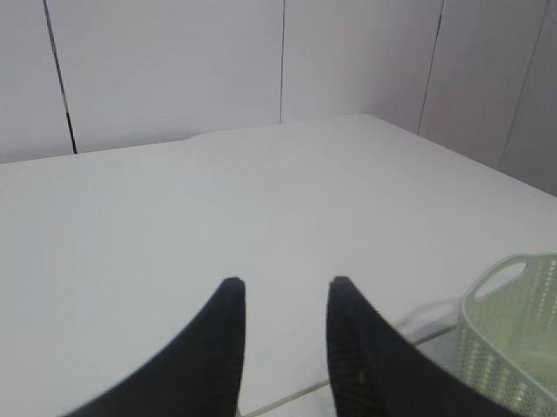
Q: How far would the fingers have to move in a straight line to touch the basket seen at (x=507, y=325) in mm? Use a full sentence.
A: The distance separating the basket from the fingertips is 306 mm.
